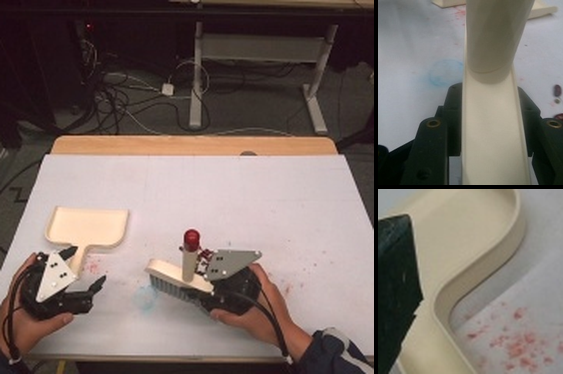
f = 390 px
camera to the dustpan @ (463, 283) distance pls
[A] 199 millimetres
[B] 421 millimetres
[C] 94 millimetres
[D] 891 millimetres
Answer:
[A] 199 millimetres
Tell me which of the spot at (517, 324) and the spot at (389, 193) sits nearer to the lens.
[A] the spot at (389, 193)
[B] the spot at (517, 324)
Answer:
[B] the spot at (517, 324)
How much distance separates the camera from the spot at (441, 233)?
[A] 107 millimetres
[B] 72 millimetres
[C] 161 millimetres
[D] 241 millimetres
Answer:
[D] 241 millimetres
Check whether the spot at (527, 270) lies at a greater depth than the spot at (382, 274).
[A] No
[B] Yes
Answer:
[B] Yes
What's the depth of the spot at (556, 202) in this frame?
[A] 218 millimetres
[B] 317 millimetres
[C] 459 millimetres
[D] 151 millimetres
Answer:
[A] 218 millimetres
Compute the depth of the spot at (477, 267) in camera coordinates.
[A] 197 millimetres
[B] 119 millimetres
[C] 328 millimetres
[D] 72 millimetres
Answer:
[A] 197 millimetres
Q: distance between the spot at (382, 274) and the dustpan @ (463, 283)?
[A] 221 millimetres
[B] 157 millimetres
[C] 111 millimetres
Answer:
[C] 111 millimetres
